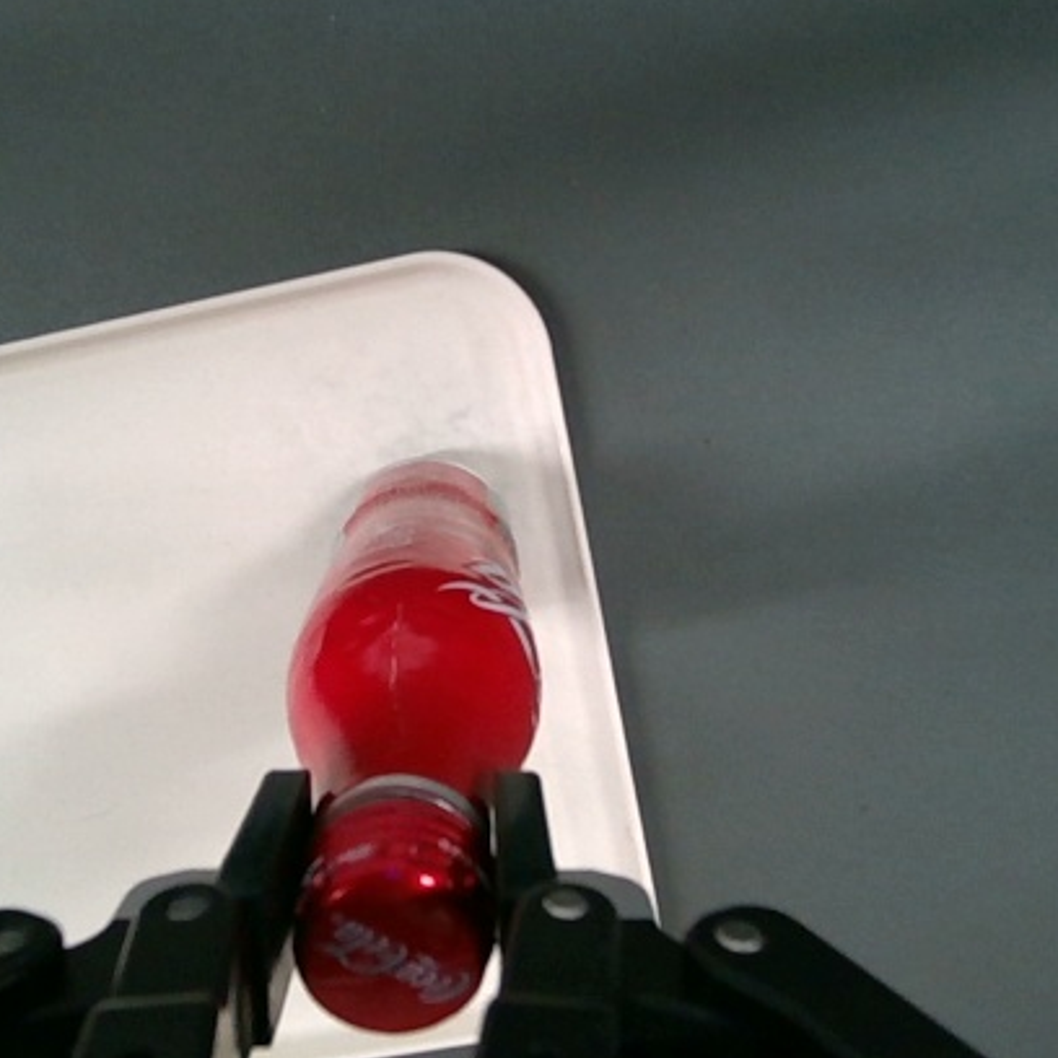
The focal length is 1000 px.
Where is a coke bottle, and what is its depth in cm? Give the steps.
Pixel: (413, 672)
Opposite edges: (296, 745), (527, 745)
Span in the image = 527 - 296 = 231 px
Real span ≈ 3.8 cm
Distance from the camera = focal length · real span / span in the image = 1000 · 3.8 / 231 = 16.5 cm
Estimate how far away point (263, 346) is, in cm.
30.2
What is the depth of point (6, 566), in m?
0.317
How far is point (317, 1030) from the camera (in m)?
0.347
